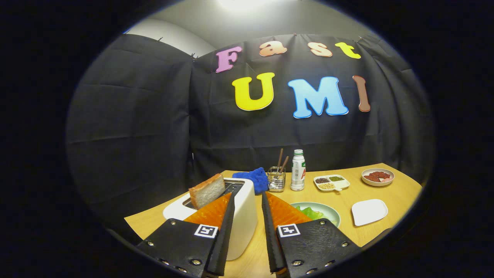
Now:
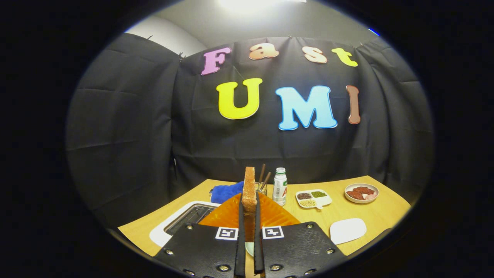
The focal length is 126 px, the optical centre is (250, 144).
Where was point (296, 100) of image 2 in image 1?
[308, 90]
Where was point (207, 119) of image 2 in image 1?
[225, 112]
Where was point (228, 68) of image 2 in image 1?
[241, 65]
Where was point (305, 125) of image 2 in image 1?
[318, 112]
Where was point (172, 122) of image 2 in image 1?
[190, 117]
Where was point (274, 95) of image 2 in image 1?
[286, 87]
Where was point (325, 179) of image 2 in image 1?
[341, 166]
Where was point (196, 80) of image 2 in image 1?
[211, 77]
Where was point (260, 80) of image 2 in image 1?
[272, 74]
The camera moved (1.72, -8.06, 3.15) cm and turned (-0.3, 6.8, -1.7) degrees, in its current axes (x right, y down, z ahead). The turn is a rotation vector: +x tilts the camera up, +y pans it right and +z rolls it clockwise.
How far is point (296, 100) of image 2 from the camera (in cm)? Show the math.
Match in image 1: (308, 90)
Lens distortion: too large to triangulate
Estimated depth ≈ 67.1 cm
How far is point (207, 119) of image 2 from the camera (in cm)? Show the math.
Match in image 1: (225, 112)
Lens distortion: too large to triangulate
Estimated depth ≈ 81.5 cm
